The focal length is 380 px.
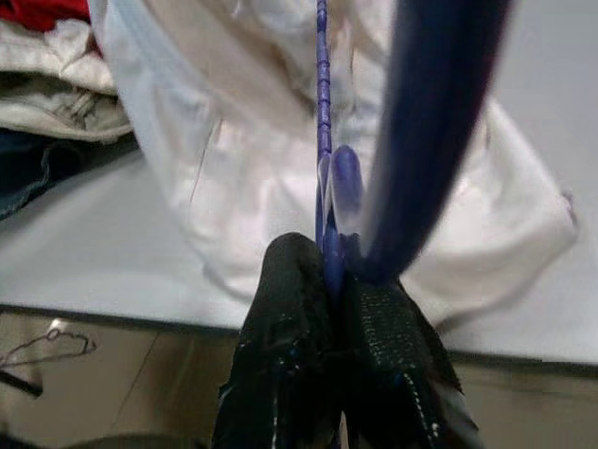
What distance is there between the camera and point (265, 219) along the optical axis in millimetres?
241

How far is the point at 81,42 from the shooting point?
35.4cm

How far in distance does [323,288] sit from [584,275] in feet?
0.535

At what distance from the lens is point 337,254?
0.257 ft

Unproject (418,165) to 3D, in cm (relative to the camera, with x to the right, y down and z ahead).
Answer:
(2.0, -1.0, 6.4)

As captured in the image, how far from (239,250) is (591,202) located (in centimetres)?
19.3

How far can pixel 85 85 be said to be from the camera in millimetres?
346

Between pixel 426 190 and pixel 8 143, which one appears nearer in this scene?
pixel 426 190

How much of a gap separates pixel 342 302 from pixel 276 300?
0.041 feet

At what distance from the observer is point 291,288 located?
2.61 inches

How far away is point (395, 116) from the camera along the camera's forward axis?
0.061 metres

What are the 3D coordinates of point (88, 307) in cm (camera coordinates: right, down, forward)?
(-13.6, 5.4, 24.3)

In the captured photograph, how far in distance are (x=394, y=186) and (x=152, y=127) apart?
185 mm

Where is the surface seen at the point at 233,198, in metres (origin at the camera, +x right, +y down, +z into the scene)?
(-0.043, -0.016, 0.245)

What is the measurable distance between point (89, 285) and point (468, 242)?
24.0 cm

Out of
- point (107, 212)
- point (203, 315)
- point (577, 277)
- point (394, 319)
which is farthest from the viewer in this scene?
point (107, 212)

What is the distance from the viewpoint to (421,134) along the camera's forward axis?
0.198ft

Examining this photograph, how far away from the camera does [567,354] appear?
155 millimetres

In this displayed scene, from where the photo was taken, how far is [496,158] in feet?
0.745

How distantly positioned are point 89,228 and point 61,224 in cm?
3.3

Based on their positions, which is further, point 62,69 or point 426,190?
point 62,69

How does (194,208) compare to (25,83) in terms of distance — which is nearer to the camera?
(194,208)

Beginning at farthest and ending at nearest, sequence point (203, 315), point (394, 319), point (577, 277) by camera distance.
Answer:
1. point (203, 315)
2. point (577, 277)
3. point (394, 319)
